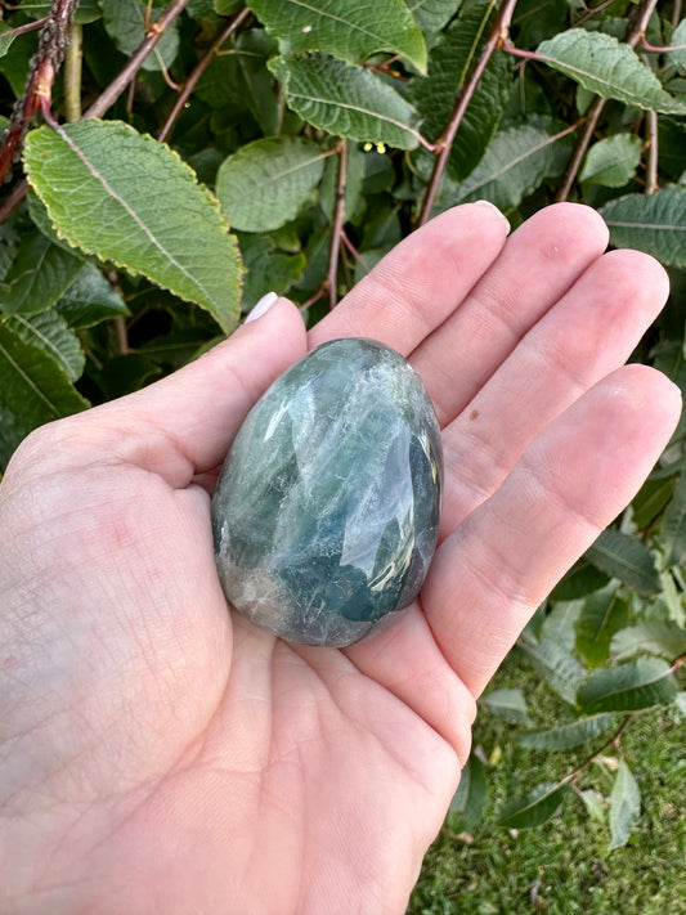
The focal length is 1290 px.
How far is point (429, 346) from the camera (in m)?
0.294
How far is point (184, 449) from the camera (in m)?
0.263
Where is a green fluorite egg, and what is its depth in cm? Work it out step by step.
Location: (331, 496)
Endpoints: (292, 640), (372, 341)
Size in pixels = sqrt((372 - 292)^2 + (640 - 341)^2) = 310 px
Physical size: about 5.9 cm
Depth = focal length * physical size / size in pixels = 1290 * 5.9 / 310 = 24.6 cm
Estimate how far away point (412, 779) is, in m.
0.241
